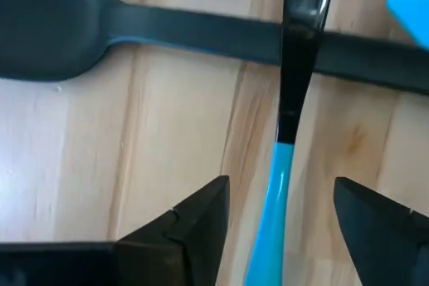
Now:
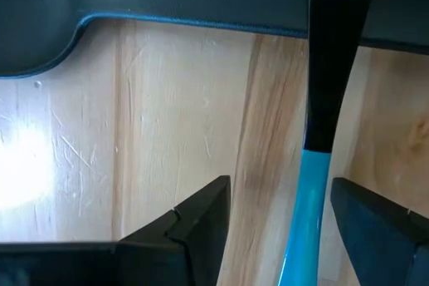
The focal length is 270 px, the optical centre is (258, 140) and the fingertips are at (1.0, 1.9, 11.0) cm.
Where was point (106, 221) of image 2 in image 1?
[105, 208]
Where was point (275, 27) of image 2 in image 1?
[257, 58]
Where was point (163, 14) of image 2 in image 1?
[176, 42]
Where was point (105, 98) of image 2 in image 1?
[118, 103]
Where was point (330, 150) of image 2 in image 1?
[293, 144]
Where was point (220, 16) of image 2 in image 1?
[217, 47]
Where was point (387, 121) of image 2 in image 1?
[332, 129]
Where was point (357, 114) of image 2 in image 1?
[312, 123]
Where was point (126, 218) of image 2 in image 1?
[124, 204]
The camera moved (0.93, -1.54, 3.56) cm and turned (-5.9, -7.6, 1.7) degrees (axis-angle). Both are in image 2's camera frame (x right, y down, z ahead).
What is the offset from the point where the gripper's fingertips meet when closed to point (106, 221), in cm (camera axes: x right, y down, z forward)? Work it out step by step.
Same point in image 1: (105, 208)
Lens distortion: small
With the camera's turn undone = (105, 208) rotated by (5.9, 7.6, -1.7) degrees = (153, 179)
Parallax in x = 153 - 106 = 47 px
Pixels from centre = 153 - 258 = -105 px
Depth = (focal length · move right - pixels from centre · move ahead) / parallax = (270 · 0.93 - (-105) · 3.56) / 47 = (251.1 - (-373.8)) / 47 = 624.9 / 47 = 13.3 cm
Right of the camera = (x - centre x) · depth / focal length = (106 - 258) · 13.3 / 270 = -7.5 cm
Down from the camera = (y - centre y) · depth / focal length = (221 - 140) · 13.3 / 270 = 4.0 cm
Offset = (right, down, depth) - fingertips = (-7.5, 4.0, 13.3) - (1.0, 1.9, 11.0) = (-8.5, 2.1, 2.3) cm
Between the fingers? no
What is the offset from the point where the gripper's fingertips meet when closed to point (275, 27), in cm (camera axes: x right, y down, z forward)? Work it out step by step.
Same point in image 1: (257, 58)
Lens distortion: small
With the camera's turn undone = (257, 58) rotated by (5.9, 7.6, -1.7) degrees = (291, 25)
Parallax in x = 291 - 275 = 16 px
Pixels from centre = 291 - 258 = 33 px
Depth = (focal length · move right - pixels from centre · move ahead) / parallax = (270 · 0.93 - 33 · 3.56) / 16 = (251.1 - 117.48) / 16 = 133.62 / 16 = 8.4 cm
Right of the camera = (x - centre x) · depth / focal length = (275 - 258) · 8.4 / 270 = 0.5 cm
Down from the camera = (y - centre y) · depth / focal length = (27 - 140) · 8.4 / 270 = -3.5 cm
Offset = (right, down, depth) - fingertips = (0.5, -3.5, 8.4) - (1.0, 1.9, 11.0) = (-0.5, -5.4, -2.6) cm
Between the fingers? no
